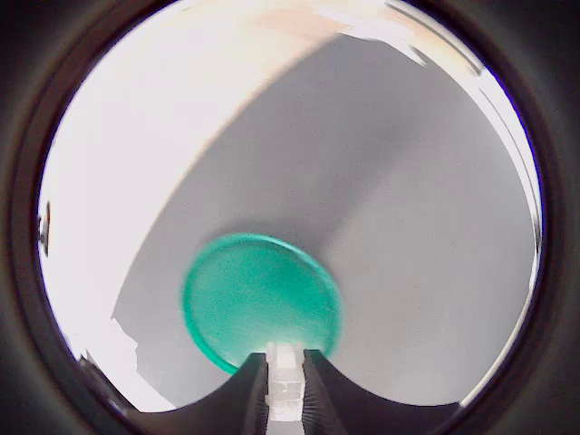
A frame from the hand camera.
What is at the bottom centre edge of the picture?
It is the gripper, with dark fingers on either side of a pale middle part.
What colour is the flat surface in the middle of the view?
The flat surface is grey.
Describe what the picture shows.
A fisheye view from a gripper shows a round green object, like a lid or shallow dish, on a grey surface with bright white areas around it.
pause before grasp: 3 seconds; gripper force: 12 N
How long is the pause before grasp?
The pause before grasp is 3 seconds.
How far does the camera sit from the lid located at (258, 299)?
0.13 m.
